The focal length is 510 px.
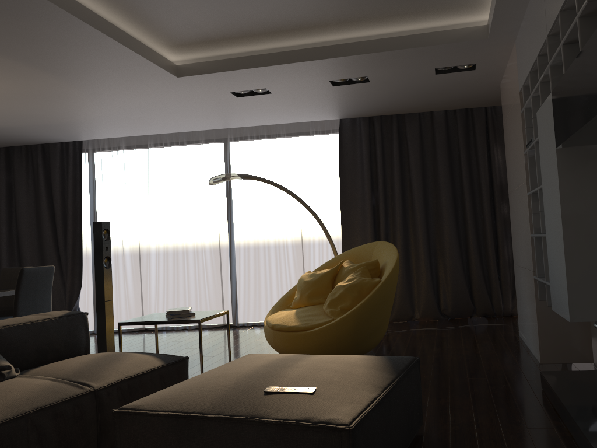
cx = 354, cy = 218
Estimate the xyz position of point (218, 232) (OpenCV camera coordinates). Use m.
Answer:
(-1.79, 0.18, 6.74)

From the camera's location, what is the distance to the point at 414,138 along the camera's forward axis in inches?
243

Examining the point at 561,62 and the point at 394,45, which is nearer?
the point at 561,62

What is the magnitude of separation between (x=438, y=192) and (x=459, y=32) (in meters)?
2.51

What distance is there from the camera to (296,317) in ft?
14.0

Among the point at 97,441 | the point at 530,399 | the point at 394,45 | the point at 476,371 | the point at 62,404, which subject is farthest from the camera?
the point at 394,45

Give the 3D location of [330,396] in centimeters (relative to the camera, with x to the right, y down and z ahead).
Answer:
(-10, 69, 200)

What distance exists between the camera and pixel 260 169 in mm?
6785

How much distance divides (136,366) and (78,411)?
475 millimetres

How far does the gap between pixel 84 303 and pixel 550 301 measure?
238 inches

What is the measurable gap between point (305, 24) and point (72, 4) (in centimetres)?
157

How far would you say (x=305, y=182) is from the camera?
6.68m

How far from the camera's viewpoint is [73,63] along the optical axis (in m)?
3.93

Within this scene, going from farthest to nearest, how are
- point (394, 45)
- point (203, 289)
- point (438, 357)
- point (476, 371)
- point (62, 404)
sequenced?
point (203, 289) > point (438, 357) > point (394, 45) > point (476, 371) > point (62, 404)

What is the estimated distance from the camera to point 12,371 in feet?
8.21

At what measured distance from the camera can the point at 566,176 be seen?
2840 millimetres

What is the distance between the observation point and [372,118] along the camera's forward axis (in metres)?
6.33

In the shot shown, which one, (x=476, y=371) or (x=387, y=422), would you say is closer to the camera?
(x=387, y=422)

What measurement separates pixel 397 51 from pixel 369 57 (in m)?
0.24

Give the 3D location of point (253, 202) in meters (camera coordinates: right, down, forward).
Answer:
(-1.34, -0.21, 6.75)

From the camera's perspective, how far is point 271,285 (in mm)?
6624

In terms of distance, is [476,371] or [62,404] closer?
[62,404]

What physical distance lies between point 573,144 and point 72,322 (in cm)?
319
